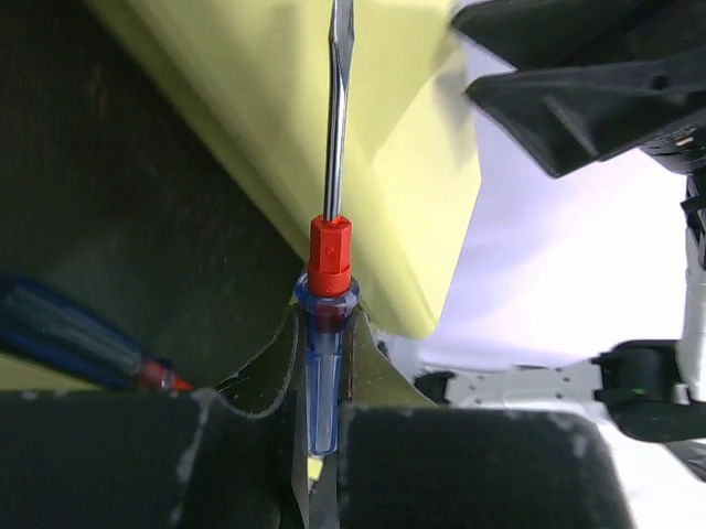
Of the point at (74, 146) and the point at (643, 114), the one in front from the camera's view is the point at (74, 146).
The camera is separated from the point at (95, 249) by 173 mm.
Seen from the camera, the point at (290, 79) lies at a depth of 121 mm.
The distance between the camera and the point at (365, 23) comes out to 147 mm.
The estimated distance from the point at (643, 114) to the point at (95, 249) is 255 mm.
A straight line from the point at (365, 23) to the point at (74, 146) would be 118 mm long.
